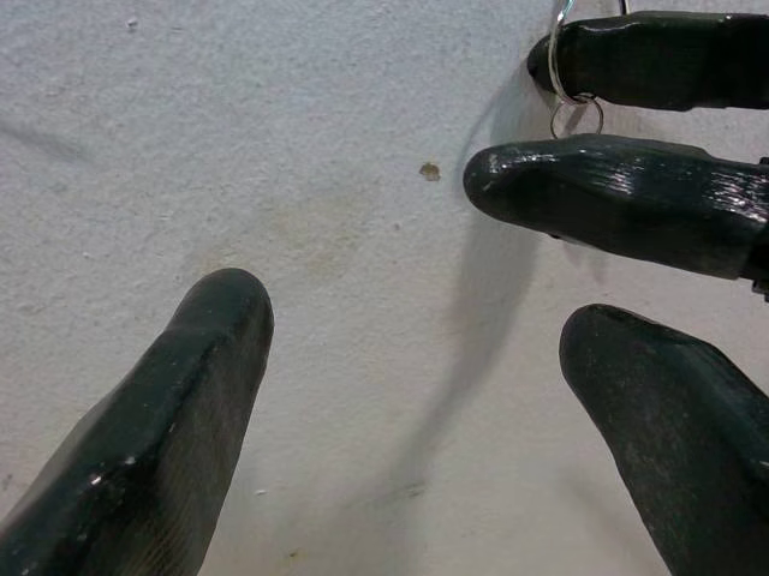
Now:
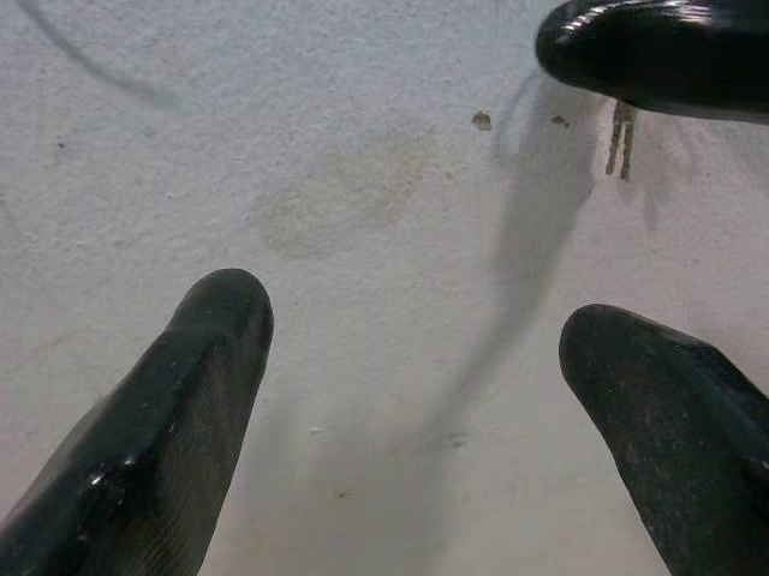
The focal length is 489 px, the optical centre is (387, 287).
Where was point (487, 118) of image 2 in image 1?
[435, 168]
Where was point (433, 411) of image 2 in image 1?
[387, 463]
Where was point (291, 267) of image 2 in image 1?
hidden
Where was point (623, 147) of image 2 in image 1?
hidden
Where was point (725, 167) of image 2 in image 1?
hidden
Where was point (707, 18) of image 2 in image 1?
moved
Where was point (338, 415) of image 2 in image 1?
[285, 475]
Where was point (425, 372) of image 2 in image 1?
[378, 425]
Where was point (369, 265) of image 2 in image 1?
[314, 321]
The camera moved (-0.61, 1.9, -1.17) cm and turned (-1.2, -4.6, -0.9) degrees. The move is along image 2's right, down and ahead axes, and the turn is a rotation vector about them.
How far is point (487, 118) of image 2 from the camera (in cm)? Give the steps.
Match in image 1: (435, 168)
Lens distortion: small
Without the rotation = (435, 168) rotated by (1.2, 4.6, 0.9) degrees = (477, 157)
Disparity in y = 157 − 118 = 39 px
Pixels from centre = 157 − 287 = -130 px
Depth = (focal length × move down − pixels from centre × move ahead) / disparity = (489 × 1.9 − (-130) × (-1.17)) / 39 = (929.1 − 152.1) / 39 = 777 / 39 = 19.9 cm
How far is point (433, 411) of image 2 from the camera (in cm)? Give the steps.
Match in image 1: (387, 463)
Lens distortion: small
Without the rotation = (387, 463) rotated by (1.2, 4.6, 0.9) degrees = (424, 452)
Disparity in y = 452 − 411 = 41 px
Pixels from centre = 452 − 287 = 165 px
Depth = (focal length × move down − pixels from centre × move ahead) / disparity = (489 × 1.9 − 165 × (-1.17)) / 41 = (929.1 − (-193.05)) / 41 = 1122.15 / 41 = 27.4 cm
